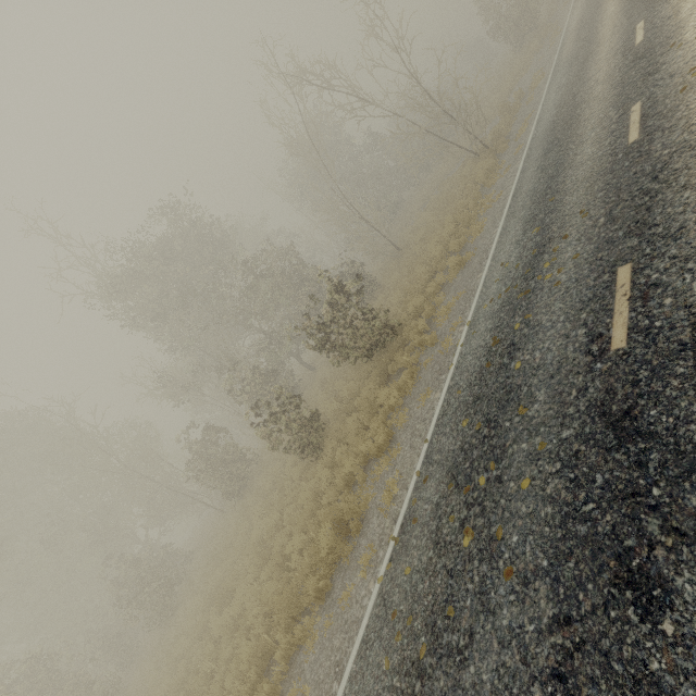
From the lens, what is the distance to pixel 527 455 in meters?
4.55

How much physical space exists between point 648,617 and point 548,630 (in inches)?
34.6

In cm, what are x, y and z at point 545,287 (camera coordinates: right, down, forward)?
(360, -110, 635)

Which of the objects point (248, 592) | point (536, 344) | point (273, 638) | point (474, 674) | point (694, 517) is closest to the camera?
point (694, 517)

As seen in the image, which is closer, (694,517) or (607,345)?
(694,517)

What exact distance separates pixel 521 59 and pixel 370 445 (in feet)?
92.0

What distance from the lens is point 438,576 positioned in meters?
4.71

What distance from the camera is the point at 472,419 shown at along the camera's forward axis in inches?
238

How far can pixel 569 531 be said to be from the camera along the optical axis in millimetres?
3553

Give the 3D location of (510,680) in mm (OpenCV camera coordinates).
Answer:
(1518, 3103, 3250)

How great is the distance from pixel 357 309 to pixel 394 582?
26.3ft

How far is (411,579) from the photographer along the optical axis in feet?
16.9

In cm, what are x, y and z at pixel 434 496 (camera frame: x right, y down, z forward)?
(144, 246, 578)

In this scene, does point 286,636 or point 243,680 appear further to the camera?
point 243,680

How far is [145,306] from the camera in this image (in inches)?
776

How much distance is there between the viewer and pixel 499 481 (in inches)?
185

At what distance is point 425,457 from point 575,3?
27.2 m

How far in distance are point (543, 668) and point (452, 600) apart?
1.31m

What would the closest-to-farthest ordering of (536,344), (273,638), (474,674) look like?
1. (474,674)
2. (536,344)
3. (273,638)

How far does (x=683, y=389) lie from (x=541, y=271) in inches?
155

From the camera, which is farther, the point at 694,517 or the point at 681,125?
the point at 681,125

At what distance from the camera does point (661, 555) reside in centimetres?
283

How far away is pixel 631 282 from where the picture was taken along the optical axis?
15.4 feet
